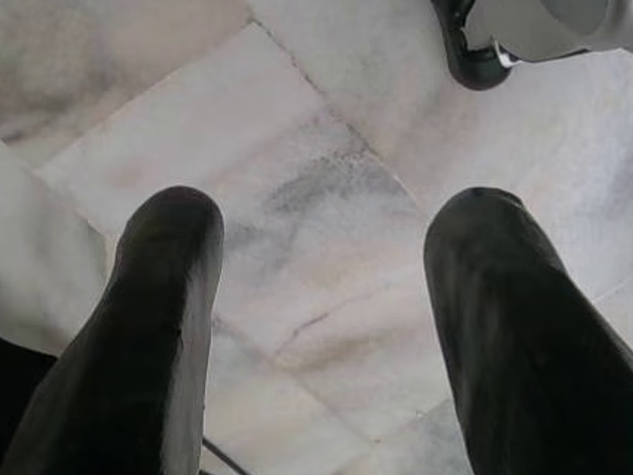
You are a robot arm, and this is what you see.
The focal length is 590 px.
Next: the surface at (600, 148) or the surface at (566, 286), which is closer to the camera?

The surface at (566, 286).

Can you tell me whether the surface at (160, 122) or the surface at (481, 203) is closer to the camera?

The surface at (481, 203).

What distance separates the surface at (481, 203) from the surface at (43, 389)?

6.9 centimetres.

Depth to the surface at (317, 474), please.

81.7 centimetres.

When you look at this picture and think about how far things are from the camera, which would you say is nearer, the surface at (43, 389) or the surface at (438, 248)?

The surface at (43, 389).

